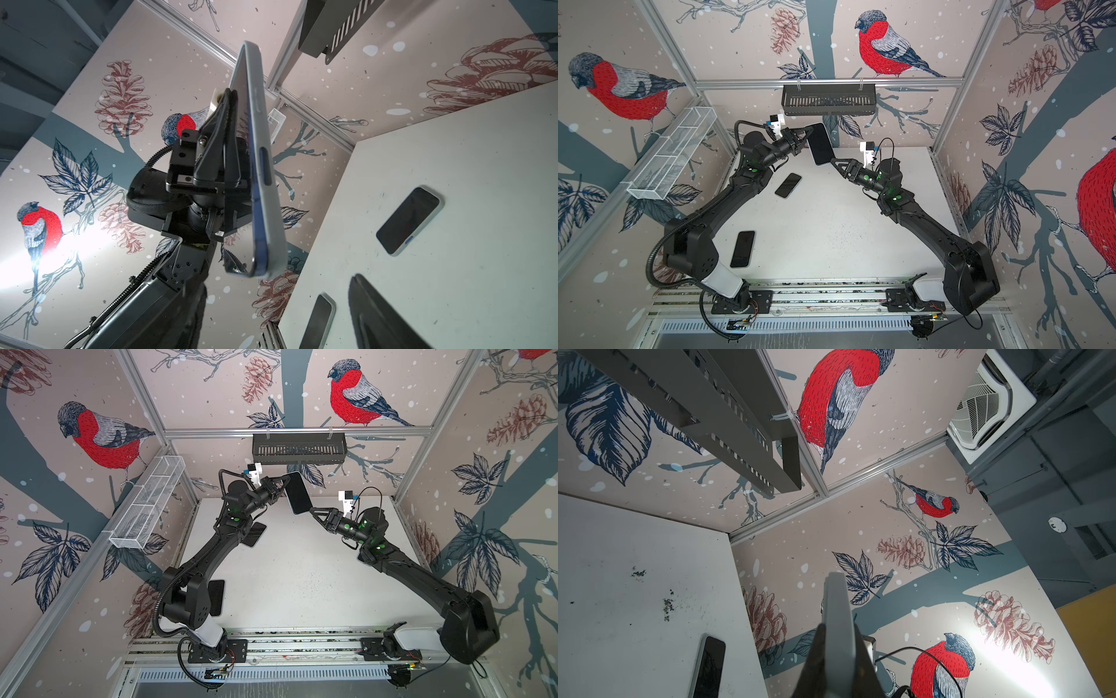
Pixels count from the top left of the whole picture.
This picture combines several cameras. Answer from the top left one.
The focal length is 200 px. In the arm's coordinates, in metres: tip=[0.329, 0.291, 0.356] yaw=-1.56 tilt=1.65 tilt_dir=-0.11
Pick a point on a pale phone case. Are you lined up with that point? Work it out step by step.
Pale phone case: at (269, 169)
Going straight down, the gripper lands at: (276, 283)
Error right in the picture ≈ 0.035 m (measured parallel to the ground, though from here the point appears left of the landing spot)
Error up in the picture ≈ 0.030 m
Picture right, in the arm's axes = (cos(yaw), sin(yaw)) = (cos(-1.56), sin(-1.56)) = (0.011, -1.000)
Picture up, in the arm's axes = (-sin(yaw), cos(yaw)) = (1.000, 0.011)
Move = error right × picture right + error up × picture up = 0.035 × (0.011, -1.000) + 0.030 × (1.000, 0.011) = (0.030, -0.035) m
Goal = tip + move = (0.329, 0.291) + (0.030, -0.035) = (0.359, 0.256) m
Distance to move = √(0.030² + (-0.035)²) = 0.046 m
Lined up (within 0.02 m)? 0.046 ≥ 0.02, so no
